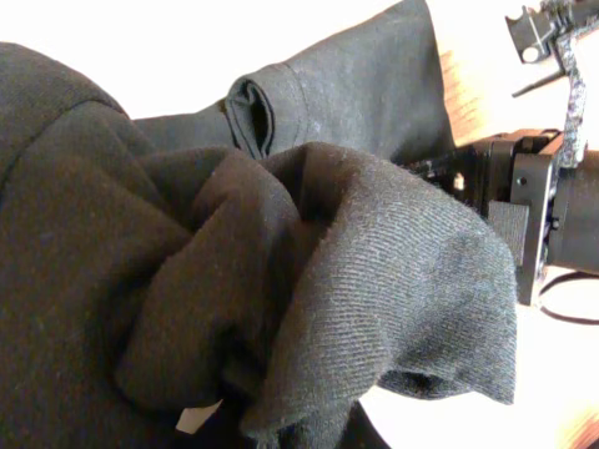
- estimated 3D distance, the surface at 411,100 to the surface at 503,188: 85 millimeters.
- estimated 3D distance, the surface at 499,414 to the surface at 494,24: 319 millimeters.
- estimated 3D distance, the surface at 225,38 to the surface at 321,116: 66 millimeters.
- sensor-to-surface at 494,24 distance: 272 millimeters.
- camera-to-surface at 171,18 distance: 203 millimeters.
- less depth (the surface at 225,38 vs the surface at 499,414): The surface at 225,38.
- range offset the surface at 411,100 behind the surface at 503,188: 57 millimeters.
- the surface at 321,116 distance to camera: 212 millimeters.
